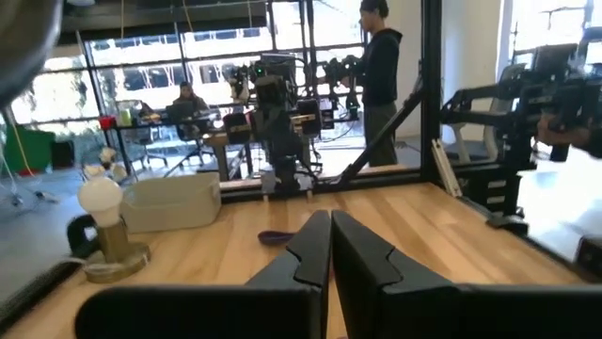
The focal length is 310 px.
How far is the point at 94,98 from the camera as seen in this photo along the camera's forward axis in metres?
4.334

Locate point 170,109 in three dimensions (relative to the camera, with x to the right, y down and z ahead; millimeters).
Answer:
(-1539, -727, 3532)

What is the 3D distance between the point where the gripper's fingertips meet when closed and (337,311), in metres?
0.292

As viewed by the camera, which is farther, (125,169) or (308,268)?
(125,169)

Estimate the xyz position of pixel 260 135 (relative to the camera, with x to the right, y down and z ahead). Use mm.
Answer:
(-79, -68, 562)

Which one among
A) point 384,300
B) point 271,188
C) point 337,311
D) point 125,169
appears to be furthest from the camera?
point 125,169

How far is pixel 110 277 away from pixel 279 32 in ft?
13.935

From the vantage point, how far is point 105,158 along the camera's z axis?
352.2 cm

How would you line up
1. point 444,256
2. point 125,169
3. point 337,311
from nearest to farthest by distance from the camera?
point 337,311, point 444,256, point 125,169

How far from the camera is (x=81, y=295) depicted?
0.436 meters

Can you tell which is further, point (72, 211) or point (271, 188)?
point (72, 211)

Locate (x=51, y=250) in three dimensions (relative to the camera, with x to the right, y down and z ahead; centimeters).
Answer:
(-207.3, 63.9, 248.0)

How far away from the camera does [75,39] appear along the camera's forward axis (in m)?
4.200

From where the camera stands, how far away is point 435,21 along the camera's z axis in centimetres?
66.3

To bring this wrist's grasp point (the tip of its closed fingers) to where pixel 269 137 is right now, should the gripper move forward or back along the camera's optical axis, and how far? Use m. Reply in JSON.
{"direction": "forward", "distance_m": 0.461}

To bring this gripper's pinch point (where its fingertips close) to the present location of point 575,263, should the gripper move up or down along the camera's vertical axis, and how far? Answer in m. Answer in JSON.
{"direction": "down", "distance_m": 0.096}

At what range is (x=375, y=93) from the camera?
184.4 cm

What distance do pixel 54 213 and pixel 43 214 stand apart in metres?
0.105

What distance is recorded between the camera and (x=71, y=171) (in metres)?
4.285

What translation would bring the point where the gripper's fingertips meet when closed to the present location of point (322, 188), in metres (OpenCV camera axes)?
(0.037, 0.022, 0.649)

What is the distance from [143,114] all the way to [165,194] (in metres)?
3.343

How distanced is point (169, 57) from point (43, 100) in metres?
1.940

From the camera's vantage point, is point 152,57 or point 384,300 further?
point 152,57

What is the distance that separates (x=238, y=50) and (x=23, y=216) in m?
3.185

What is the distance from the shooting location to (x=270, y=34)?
414.9 centimetres

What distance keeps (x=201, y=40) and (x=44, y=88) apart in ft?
7.772

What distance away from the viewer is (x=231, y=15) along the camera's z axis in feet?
13.504
